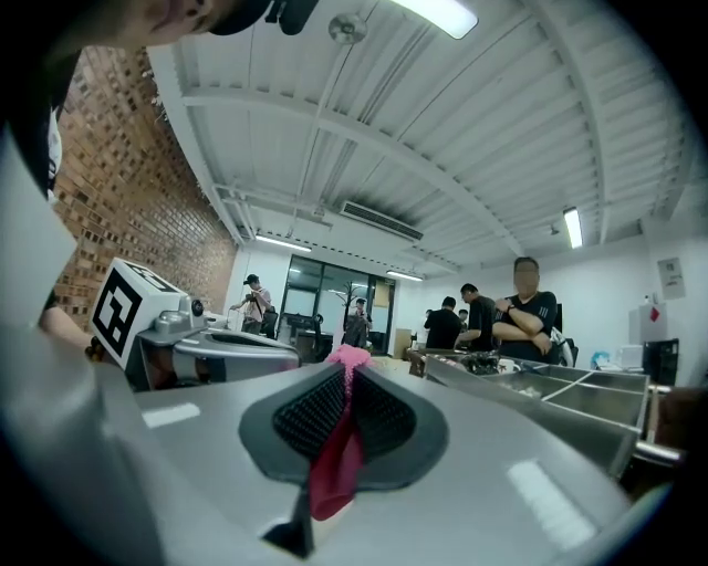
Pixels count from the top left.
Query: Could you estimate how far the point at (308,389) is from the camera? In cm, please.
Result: Somewhere near 6.7 centimeters.
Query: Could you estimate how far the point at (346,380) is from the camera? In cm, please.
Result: Somewhere near 9.5 centimeters.
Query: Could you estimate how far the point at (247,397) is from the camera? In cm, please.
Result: Somewhere near 5.2 centimeters.
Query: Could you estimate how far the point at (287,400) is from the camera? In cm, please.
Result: Somewhere near 5.6 centimeters.
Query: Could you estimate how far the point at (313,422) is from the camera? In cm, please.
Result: Somewhere near 6.6 centimeters.
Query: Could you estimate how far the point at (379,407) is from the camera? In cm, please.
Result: Somewhere near 7.2 centimeters.
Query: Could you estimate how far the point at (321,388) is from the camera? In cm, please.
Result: Around 7.4 centimeters.
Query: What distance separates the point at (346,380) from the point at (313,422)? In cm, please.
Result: Around 3.4 centimeters, point to point.
